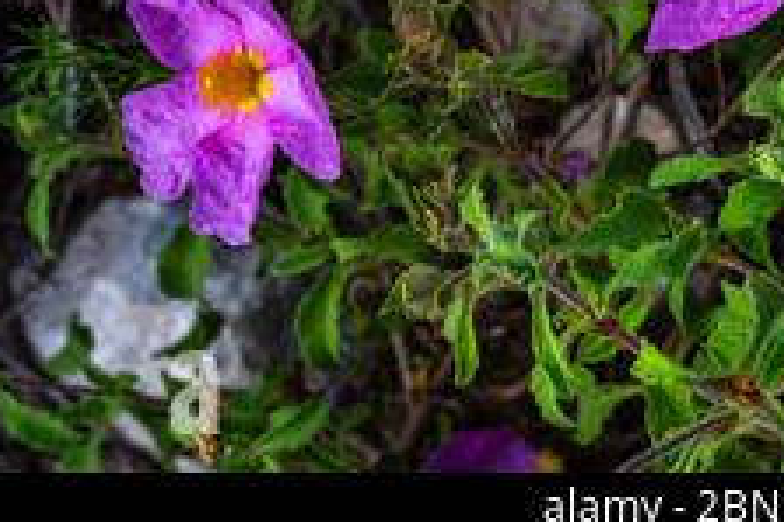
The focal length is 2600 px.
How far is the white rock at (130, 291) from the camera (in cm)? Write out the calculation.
Endpoints: (19, 300), (263, 300)
True size ≈ 4.2 cm
Size in pixels = 263 - 19 = 244 px
Depth = focal length * true size / size in pixels = 2600 * 4.2 / 244 = 44.8 cm
